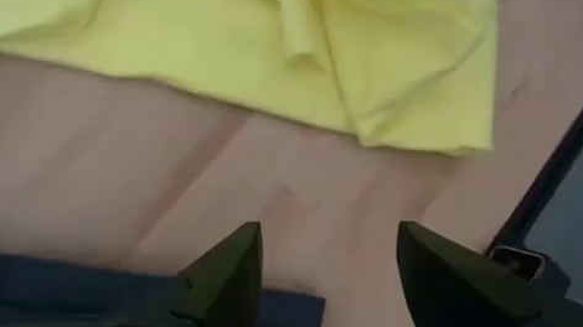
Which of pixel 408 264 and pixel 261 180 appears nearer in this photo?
pixel 408 264

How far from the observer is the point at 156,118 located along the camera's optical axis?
255mm

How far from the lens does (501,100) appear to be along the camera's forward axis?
308 millimetres

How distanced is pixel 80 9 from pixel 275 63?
0.412 feet

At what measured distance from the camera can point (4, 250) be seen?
0.232 metres

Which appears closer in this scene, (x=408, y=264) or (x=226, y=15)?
(x=408, y=264)

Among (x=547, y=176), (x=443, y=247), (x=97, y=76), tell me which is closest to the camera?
(x=443, y=247)

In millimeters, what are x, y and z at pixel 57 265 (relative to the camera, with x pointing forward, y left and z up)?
(229, 133, -58)

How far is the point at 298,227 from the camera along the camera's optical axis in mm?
268

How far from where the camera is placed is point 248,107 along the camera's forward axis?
267 mm

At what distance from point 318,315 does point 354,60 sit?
0.551 feet

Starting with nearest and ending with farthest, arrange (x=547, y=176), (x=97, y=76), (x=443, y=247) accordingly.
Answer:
(x=443, y=247) < (x=97, y=76) < (x=547, y=176)

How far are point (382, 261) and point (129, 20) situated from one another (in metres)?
0.231

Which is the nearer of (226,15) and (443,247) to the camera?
(443,247)

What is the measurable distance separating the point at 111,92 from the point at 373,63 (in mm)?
167

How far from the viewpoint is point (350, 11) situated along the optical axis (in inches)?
10.23

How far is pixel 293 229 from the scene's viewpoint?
267 millimetres

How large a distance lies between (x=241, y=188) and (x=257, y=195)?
11mm

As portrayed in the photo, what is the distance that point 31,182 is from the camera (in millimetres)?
238

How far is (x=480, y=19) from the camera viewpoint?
0.247 metres

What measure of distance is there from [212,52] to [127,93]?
0.197 feet

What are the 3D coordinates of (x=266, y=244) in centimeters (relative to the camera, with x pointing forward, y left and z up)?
(26.3, 1.7, -5.3)

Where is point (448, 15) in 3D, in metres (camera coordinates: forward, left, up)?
(0.242, -0.095, 0.090)
